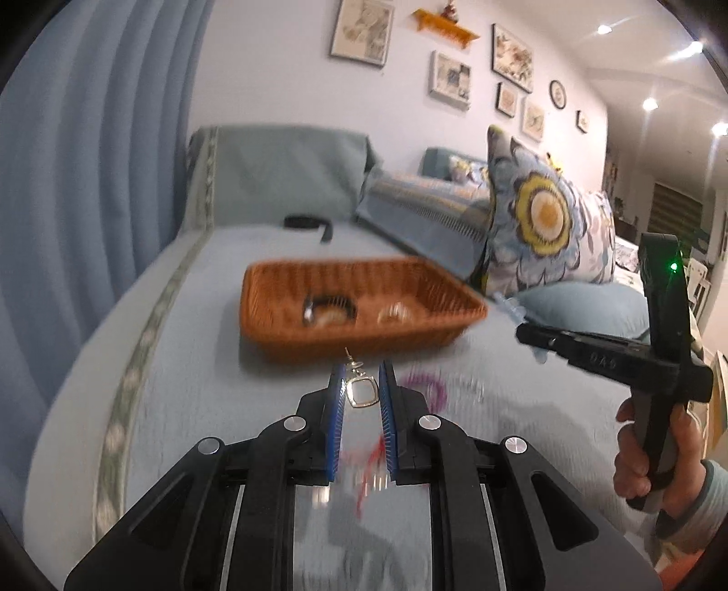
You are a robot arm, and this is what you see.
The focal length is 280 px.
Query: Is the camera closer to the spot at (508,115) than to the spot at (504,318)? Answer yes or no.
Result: no
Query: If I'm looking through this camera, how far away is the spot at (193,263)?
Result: about 56.4 cm
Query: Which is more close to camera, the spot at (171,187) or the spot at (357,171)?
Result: the spot at (171,187)
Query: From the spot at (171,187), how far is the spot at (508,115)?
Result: about 207.1 cm
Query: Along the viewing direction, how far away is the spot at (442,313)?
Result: about 39.6 cm
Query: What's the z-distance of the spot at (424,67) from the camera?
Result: about 115.4 cm
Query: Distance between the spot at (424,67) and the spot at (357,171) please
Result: about 83.1 cm
